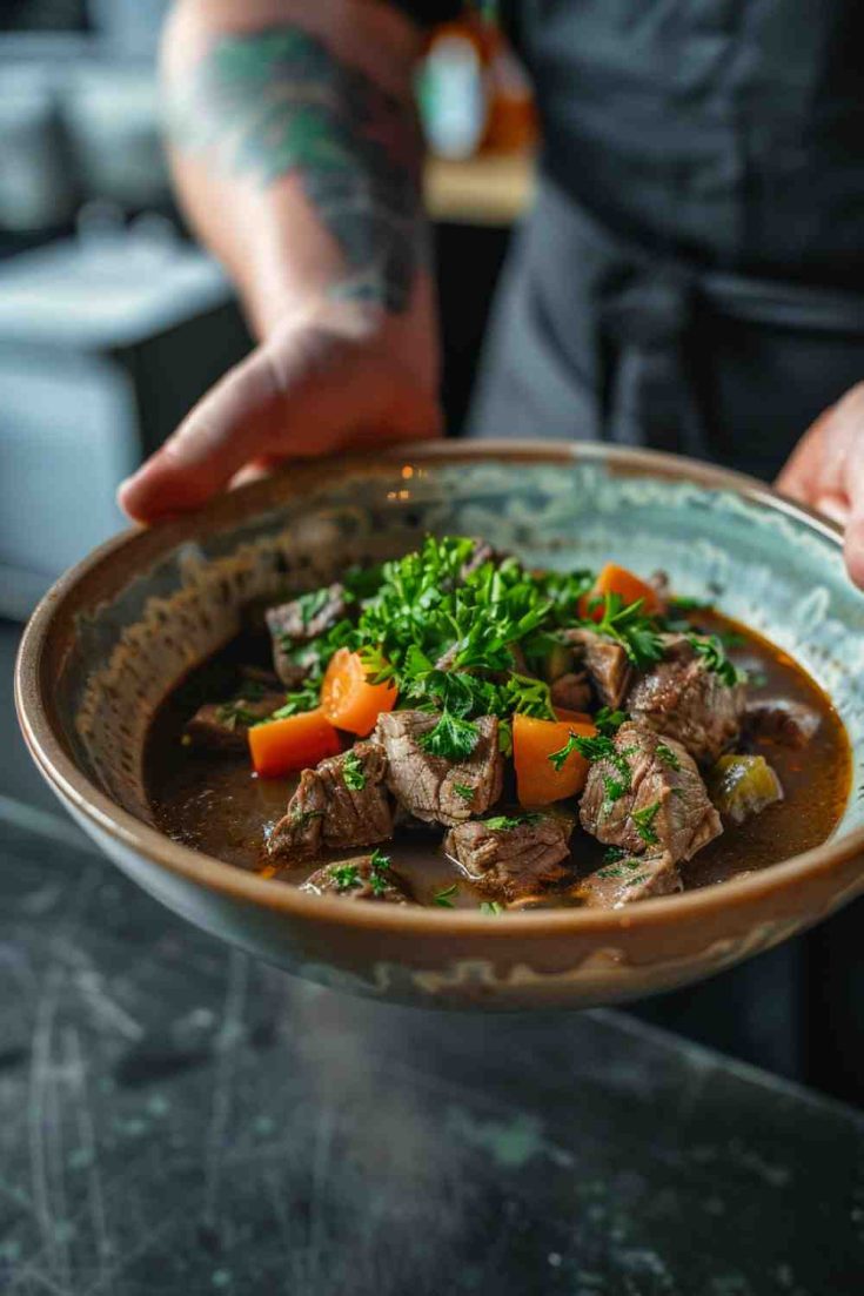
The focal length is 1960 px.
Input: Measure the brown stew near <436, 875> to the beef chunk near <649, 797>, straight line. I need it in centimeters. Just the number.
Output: 6
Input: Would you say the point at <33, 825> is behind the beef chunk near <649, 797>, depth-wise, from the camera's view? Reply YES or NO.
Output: YES
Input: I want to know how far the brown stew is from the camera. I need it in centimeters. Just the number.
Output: 54
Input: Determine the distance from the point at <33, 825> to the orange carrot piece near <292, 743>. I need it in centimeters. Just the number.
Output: 20
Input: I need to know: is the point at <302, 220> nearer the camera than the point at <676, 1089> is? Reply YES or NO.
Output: NO
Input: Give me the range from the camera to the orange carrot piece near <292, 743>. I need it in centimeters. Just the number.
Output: 57
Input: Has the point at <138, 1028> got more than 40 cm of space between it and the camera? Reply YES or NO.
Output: YES
